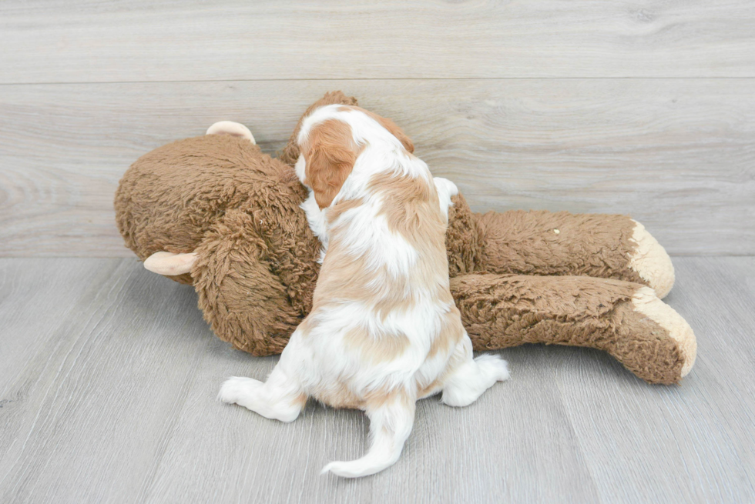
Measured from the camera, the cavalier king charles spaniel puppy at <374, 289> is 67.1 centimeters away.
